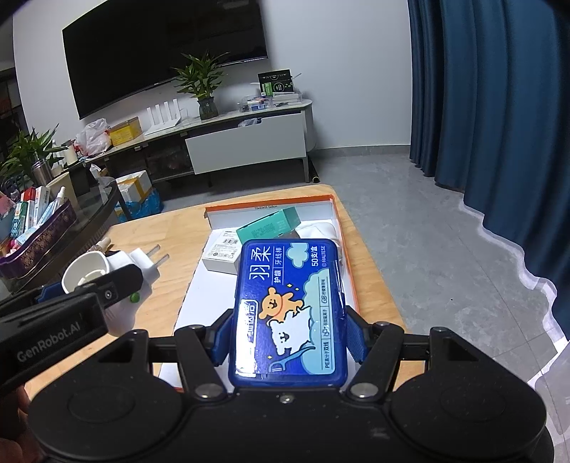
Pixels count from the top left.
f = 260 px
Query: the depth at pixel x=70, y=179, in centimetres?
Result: About 57 cm.
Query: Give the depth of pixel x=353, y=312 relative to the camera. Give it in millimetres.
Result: About 121 mm.
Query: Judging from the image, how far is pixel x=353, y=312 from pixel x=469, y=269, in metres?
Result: About 0.94 m.
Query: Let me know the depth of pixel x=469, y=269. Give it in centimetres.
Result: About 81 cm.
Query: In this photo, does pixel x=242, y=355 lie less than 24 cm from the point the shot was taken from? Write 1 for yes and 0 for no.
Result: 1
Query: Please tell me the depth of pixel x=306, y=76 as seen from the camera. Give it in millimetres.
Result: About 1370 mm.
